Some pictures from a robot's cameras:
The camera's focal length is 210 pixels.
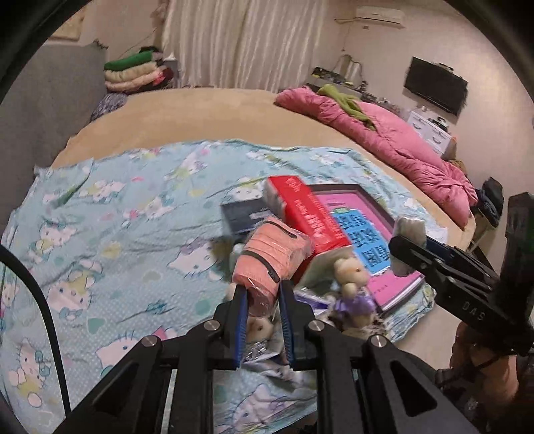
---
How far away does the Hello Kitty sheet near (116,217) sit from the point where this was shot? 12.4 inches
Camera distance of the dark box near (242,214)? 12.0 inches
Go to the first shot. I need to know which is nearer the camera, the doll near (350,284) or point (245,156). the doll near (350,284)
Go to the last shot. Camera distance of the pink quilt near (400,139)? 32.6 inches
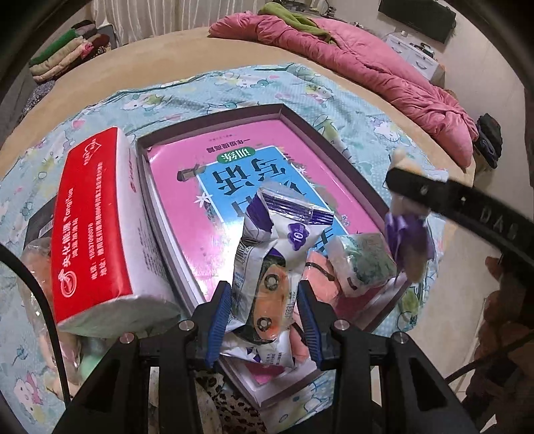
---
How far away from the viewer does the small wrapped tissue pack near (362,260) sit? 6.1 inches
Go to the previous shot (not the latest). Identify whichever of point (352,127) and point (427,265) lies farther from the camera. point (352,127)
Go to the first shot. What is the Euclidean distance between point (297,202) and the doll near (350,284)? 5.6 inches
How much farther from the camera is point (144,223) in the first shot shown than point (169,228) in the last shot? 5.5 inches
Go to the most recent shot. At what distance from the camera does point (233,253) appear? 7.2 inches
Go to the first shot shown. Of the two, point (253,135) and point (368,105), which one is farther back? point (368,105)
